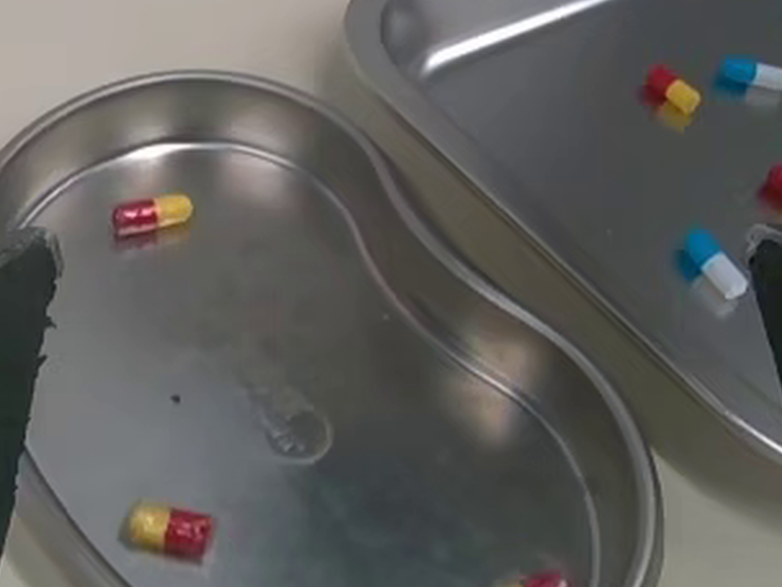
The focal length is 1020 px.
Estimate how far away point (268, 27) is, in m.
0.324
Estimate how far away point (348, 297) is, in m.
0.251
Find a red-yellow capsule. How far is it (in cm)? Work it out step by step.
Pixel: (163, 212)
Edge pixels: (114, 223), (192, 204)
Apparent span = √((192 − 114)² + (223 − 204)²) = 80 px
Real span ≈ 2.0 cm
Distance from the camera = focal length × real span / apparent span = 1020 × 2.0 / 80 = 25.5 cm
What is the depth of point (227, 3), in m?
0.331
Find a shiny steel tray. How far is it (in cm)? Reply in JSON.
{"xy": [289, 366], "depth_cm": 23.6}
